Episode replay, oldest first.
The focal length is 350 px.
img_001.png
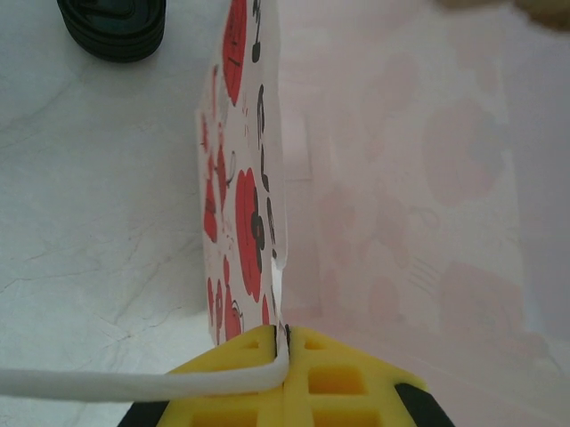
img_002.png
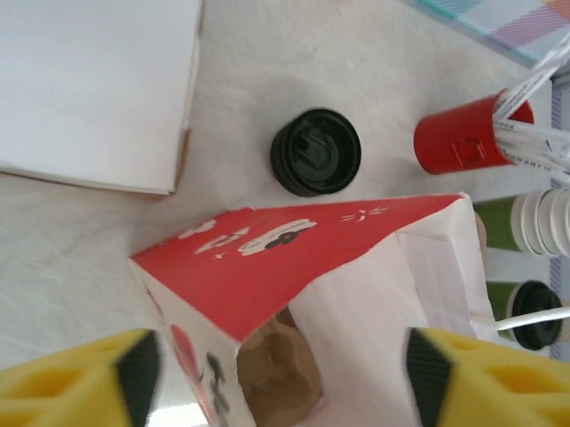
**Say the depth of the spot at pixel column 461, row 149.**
444 millimeters

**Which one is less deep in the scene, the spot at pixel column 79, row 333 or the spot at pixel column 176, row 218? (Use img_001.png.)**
the spot at pixel column 79, row 333

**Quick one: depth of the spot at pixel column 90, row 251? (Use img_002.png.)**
308 millimeters

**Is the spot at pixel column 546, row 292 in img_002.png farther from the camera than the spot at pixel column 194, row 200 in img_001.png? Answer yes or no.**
yes

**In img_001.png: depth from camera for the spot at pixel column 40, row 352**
285 millimeters

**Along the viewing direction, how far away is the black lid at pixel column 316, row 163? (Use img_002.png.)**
375 millimeters

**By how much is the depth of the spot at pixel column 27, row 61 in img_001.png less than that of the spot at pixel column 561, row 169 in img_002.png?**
48 millimeters

